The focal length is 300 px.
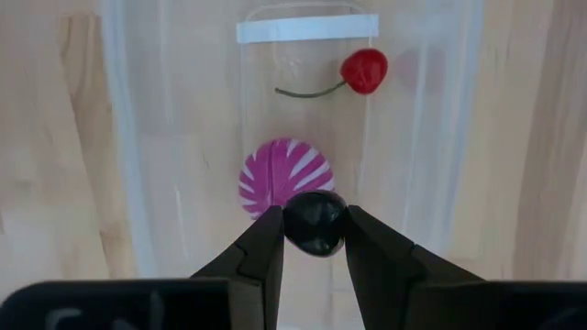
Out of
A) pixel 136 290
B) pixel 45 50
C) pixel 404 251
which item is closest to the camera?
pixel 136 290

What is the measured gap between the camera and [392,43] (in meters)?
0.169

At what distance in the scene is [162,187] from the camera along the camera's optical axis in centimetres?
21.6

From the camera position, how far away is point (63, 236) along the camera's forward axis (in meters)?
0.244

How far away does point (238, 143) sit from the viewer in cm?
19.8

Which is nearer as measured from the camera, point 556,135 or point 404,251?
point 404,251

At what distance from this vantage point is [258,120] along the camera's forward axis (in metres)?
0.191

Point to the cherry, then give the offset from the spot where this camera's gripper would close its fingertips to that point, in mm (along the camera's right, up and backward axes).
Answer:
[364, 70], offset (27, 69, -45)

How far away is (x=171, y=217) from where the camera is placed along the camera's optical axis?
222 mm

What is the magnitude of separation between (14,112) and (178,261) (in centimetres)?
16.5

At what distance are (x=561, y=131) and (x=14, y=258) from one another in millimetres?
417

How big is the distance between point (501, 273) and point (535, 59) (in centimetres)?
13.2

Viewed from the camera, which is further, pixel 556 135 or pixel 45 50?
pixel 45 50

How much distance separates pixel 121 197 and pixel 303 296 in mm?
155

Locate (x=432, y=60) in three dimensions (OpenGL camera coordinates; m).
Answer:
(0.079, 0.061, -0.168)

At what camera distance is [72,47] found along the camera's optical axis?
0.655ft

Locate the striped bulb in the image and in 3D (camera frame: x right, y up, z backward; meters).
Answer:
(274, 176), at (-0.009, -0.005, -0.152)

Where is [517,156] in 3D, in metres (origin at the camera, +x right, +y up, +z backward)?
(0.132, 0.007, -0.173)

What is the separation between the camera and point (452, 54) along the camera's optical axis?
0.542 ft
